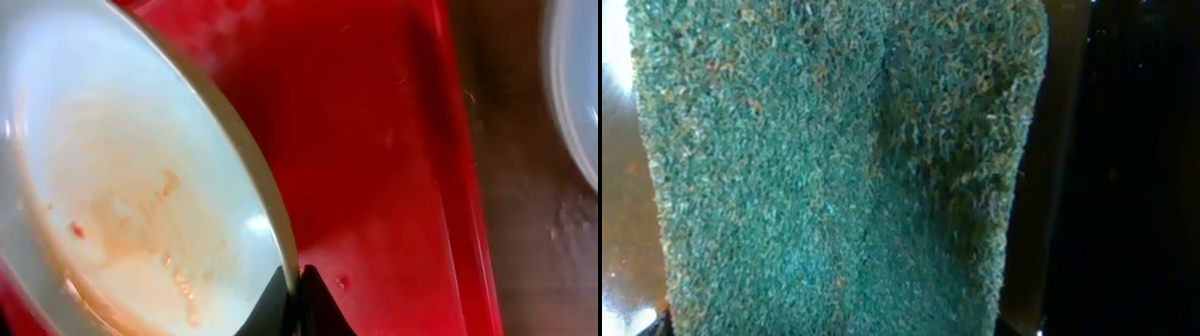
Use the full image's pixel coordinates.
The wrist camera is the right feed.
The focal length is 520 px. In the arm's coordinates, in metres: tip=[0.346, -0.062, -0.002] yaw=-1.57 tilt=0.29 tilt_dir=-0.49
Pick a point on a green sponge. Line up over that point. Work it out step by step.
Green sponge: pixel (830, 181)
Where the gripper would land: (825, 332)
Error right in the image ≈ -0.002 m
Error up in the image ≈ 0.035 m
Image right, in the arm's axes = (cos(yaw), sin(yaw)) = (cos(-1.57), sin(-1.57)) = (0.001, -1.000)
Image up, in the arm's axes = (-sin(yaw), cos(yaw)) = (1.000, 0.001)
Move = error right × image right + error up × image up = -0.002 × (0.001, -1.000) + 0.035 × (1.000, 0.001) = (0.035, 0.002) m
Goal = tip + move = (0.346, -0.062) + (0.035, 0.002) = (0.381, -0.060) m
Length of the move = √(0.035² + 0.002²) = 0.035 m
Lined up before moving (within 0.02 m)? 0.035 ≥ 0.02, so no
